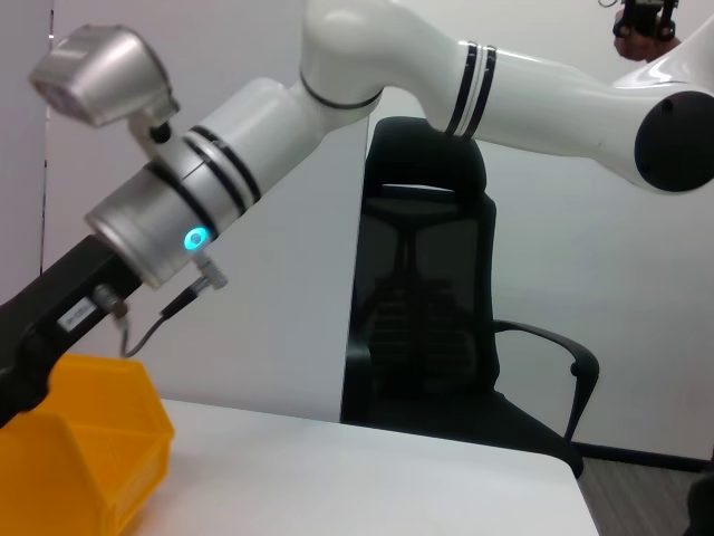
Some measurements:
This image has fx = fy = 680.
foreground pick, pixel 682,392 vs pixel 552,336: pixel 552,336
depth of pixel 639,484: 2.62 m
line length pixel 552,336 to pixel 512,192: 0.96 m
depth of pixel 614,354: 2.63 m
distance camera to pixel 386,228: 1.89 m
